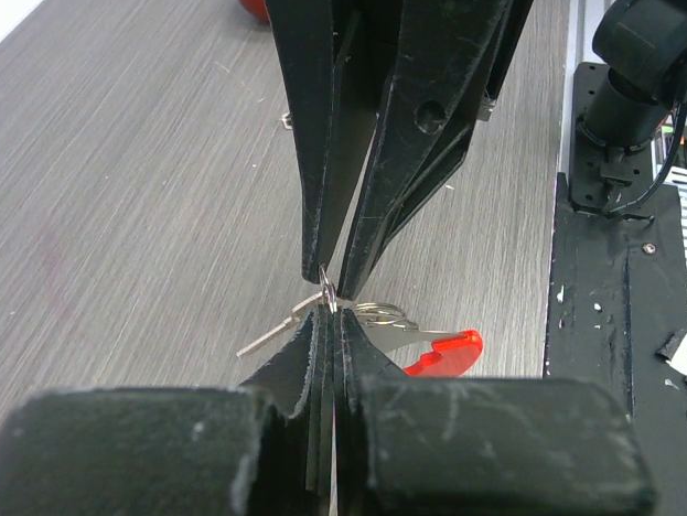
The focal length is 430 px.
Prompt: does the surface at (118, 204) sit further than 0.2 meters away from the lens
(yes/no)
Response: yes

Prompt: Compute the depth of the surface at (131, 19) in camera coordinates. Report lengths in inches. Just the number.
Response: 22.5

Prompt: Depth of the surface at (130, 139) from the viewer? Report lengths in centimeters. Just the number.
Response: 46.3

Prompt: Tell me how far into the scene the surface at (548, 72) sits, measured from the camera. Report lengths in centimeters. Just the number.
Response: 48.2

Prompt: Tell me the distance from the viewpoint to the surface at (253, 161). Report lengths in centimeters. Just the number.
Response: 43.8

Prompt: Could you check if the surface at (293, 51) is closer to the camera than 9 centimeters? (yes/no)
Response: no

